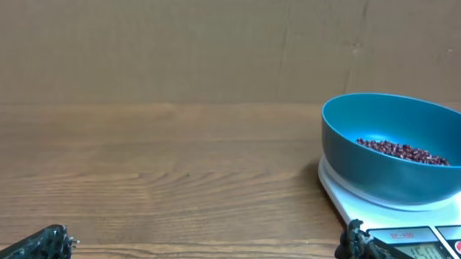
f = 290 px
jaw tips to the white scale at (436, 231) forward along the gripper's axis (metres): 0.144
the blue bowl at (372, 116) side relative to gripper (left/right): right
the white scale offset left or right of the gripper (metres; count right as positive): 0.229
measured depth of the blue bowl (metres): 0.387
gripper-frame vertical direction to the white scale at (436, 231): down
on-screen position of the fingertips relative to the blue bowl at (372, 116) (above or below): below
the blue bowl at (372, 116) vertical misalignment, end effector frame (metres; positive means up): -0.069
